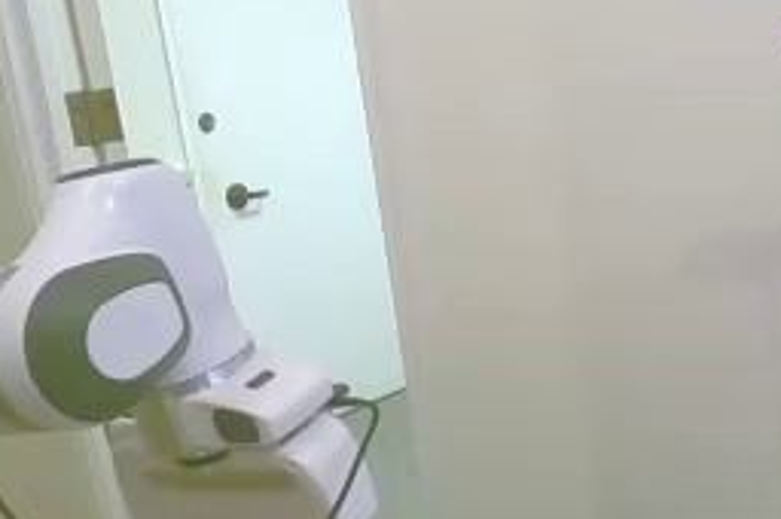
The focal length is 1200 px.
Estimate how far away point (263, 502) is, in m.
0.767
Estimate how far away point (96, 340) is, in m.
0.639
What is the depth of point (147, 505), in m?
0.833
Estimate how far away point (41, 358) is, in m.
0.626
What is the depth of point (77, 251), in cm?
66.2
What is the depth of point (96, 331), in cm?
63.9
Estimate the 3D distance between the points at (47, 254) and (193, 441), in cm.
14.6
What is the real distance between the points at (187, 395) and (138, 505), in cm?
14.6
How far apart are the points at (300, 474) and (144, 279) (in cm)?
15.0
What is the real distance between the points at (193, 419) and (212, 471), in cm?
6.4
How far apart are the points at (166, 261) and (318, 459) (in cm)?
14.7
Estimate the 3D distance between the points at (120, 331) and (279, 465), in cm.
14.2
